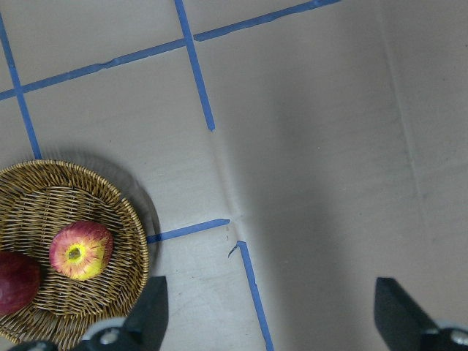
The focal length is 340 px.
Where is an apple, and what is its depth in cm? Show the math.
Pixel: (80, 251)
Edges: (68, 276), (94, 222)
Size in pixels = sqrt((94 - 68)**2 + (276 - 222)**2) = 60 px
Actual size ~ 6.6 cm
Depth = focal length * actual size / size in pixels = 340 * 6.6 / 60 = 37.4 cm
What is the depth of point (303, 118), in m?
0.436
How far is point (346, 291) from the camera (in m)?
0.451
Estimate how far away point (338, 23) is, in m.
0.424
